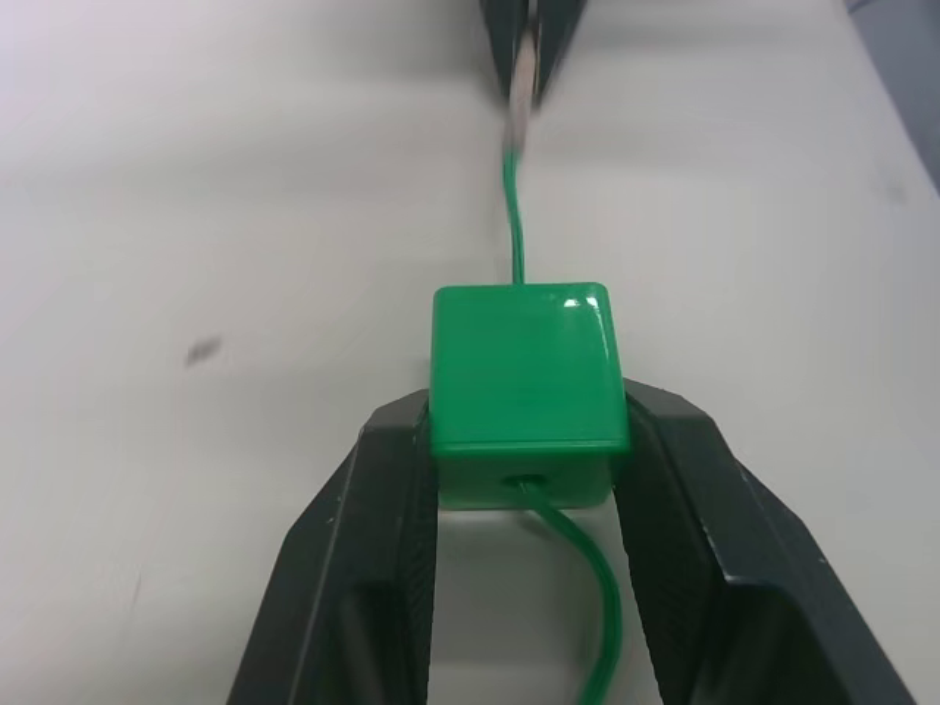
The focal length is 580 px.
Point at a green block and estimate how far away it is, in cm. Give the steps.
Position in the image: (526, 382)
Edge pixels: (431, 397), (624, 394)
Apparent size = sqrt((624 - 431)^2 + (397 - 394)^2) = 193 px
True size: about 2.7 cm
Distance from the camera = focal length * true size / apparent size = 580 * 2.7 / 193 = 8.1 cm
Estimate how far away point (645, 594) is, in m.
0.074
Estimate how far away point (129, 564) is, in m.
0.096
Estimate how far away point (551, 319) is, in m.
0.089
